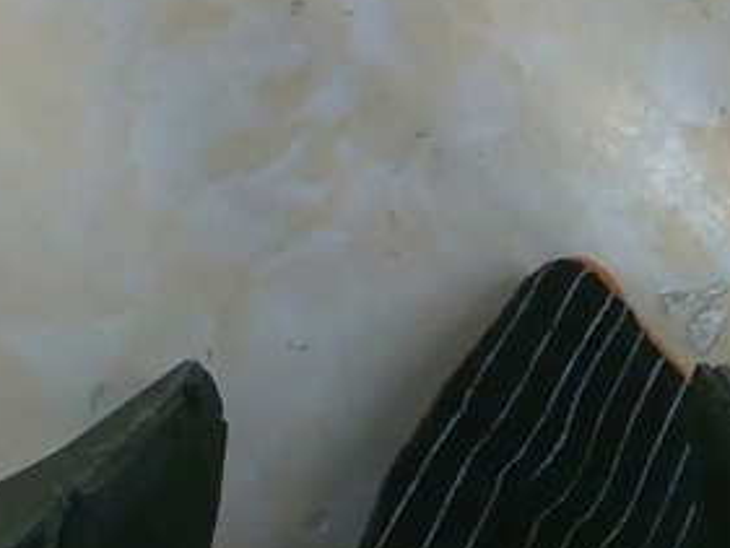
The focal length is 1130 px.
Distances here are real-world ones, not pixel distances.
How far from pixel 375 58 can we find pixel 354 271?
0.03 meters

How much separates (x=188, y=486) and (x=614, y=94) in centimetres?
9.5

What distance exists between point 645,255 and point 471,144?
0.110 feet

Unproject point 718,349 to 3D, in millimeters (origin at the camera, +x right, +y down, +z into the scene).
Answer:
(58, 12, 180)

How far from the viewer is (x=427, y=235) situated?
180mm

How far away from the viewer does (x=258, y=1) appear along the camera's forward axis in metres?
0.18

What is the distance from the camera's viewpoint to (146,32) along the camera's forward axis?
180mm

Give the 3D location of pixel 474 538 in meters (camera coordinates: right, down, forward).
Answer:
(0.017, 0.041, 0.175)

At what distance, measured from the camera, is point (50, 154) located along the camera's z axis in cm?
17.9

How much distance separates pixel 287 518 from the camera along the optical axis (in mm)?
178

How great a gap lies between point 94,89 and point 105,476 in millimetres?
90

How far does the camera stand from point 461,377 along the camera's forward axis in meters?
0.18

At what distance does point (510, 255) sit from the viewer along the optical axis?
18.0 cm

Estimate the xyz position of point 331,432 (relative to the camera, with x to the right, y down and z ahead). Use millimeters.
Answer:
(-5, 25, 178)

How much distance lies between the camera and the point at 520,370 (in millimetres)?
176

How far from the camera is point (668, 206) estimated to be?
180 millimetres
